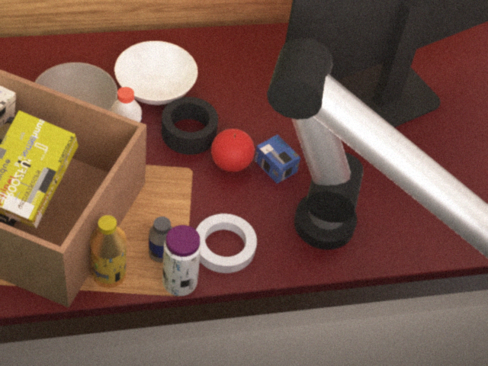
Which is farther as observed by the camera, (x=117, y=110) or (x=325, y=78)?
(x=117, y=110)

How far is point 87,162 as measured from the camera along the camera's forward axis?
1765 millimetres

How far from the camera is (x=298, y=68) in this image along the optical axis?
4.635 ft

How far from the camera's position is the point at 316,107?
143.1 centimetres

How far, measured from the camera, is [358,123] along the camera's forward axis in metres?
1.43

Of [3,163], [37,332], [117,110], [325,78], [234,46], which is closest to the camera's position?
[325,78]

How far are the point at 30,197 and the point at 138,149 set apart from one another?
8.43 inches

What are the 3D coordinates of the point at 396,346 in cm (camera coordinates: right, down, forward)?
(19.5, 20.8, 117.2)

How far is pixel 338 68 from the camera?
1779 millimetres

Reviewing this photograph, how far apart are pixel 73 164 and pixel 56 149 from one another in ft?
0.68

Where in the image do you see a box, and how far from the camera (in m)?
(32, 166), 1.548 m

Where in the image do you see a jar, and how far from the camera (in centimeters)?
[181, 260], 151.9 centimeters

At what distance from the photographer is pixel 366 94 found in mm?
1947

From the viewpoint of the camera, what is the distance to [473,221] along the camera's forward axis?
4.765ft

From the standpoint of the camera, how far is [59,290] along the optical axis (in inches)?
60.92

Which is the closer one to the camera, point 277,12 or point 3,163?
point 3,163

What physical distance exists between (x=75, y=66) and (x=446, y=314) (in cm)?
104.0

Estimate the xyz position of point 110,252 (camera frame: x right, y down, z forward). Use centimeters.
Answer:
(-22.1, 11.6, 152.6)

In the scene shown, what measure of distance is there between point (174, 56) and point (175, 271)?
1.845 feet
